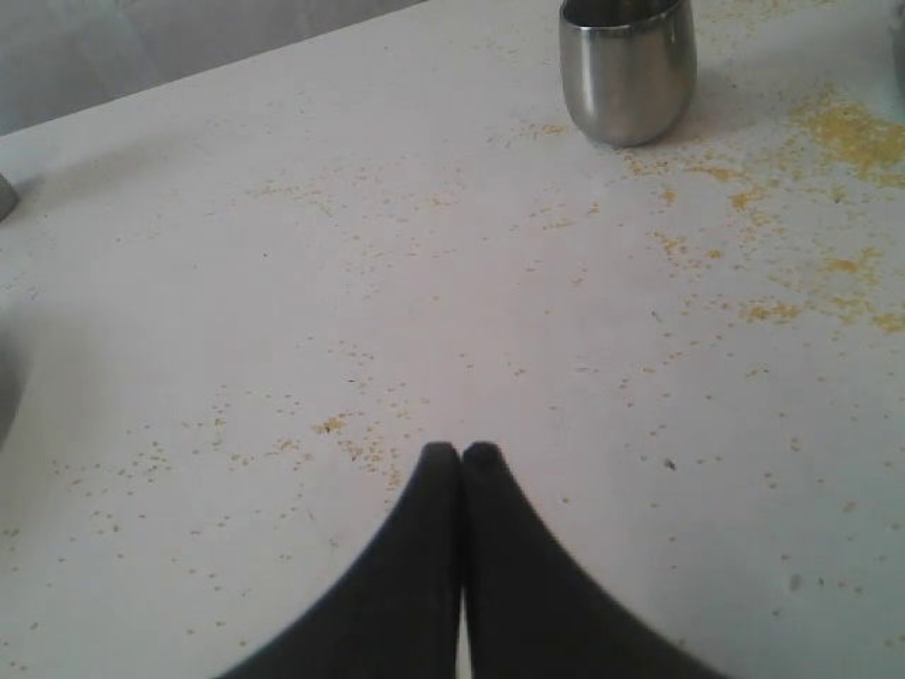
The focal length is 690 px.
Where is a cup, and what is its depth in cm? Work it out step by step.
Location: (627, 50)
Endpoints: (562, 73), (696, 73)
Size in pixels = 696 − 562 = 134 px
Actual size ≈ 7.2 cm
Depth = focal length × actual size / size in pixels = 690 × 7.2 / 134 = 37.1 cm
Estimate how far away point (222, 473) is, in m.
0.302
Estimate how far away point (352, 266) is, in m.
0.392
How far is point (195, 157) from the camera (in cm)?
54.7
